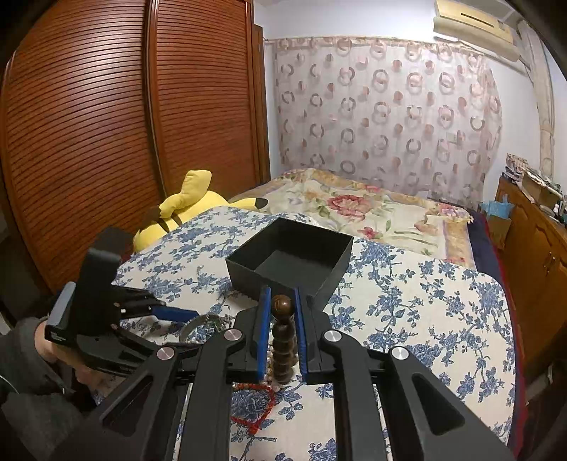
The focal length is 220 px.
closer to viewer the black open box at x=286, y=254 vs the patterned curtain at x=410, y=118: the black open box
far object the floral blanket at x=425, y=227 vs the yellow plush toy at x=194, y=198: the floral blanket
